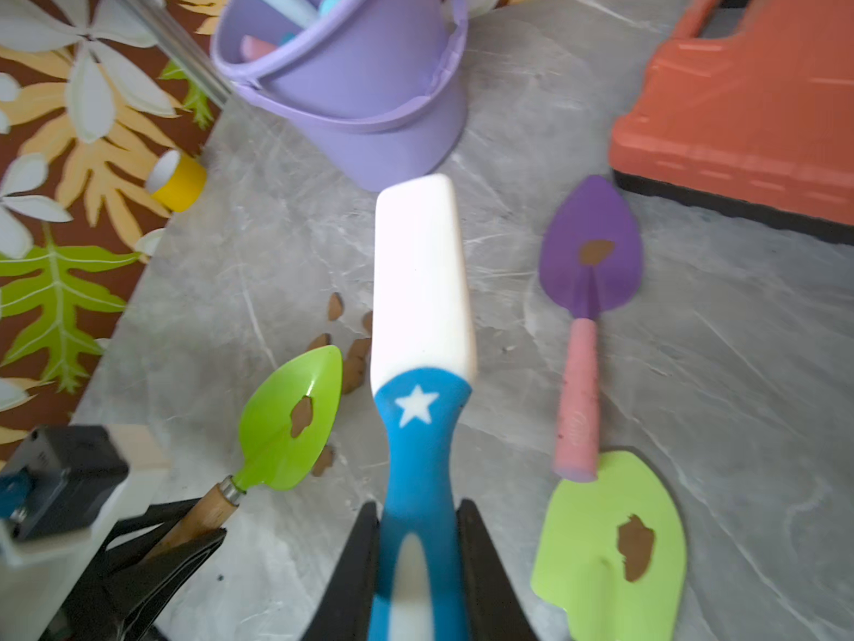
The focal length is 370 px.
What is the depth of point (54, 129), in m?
0.55
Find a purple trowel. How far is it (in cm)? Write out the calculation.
Location: (590, 264)
Edges: (557, 473), (605, 178)
Span in pixels = √((605 − 557)² + (473 − 178)²) = 299 px
True span ≈ 21.1 cm
Depth = focal length × true span ÷ span in pixels = 370 × 21.1 ÷ 299 = 26.1 cm
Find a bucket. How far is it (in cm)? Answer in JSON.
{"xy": [362, 82], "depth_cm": 28.8}
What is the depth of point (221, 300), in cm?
49.3
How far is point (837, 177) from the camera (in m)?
0.19
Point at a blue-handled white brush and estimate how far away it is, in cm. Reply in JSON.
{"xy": [423, 354], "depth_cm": 11.2}
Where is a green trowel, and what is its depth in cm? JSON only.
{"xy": [612, 545], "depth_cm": 22.1}
